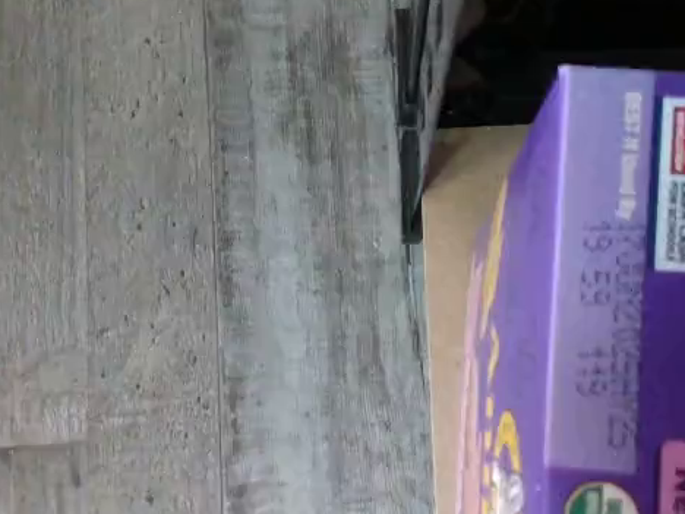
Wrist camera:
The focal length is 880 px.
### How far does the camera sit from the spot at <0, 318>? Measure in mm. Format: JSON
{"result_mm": 399}

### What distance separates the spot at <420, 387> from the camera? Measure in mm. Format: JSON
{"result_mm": 391}

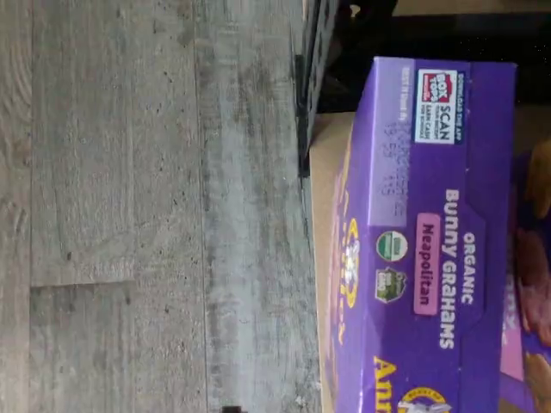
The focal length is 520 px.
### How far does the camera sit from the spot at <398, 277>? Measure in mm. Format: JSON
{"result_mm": 164}

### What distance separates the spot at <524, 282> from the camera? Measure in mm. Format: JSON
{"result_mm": 270}

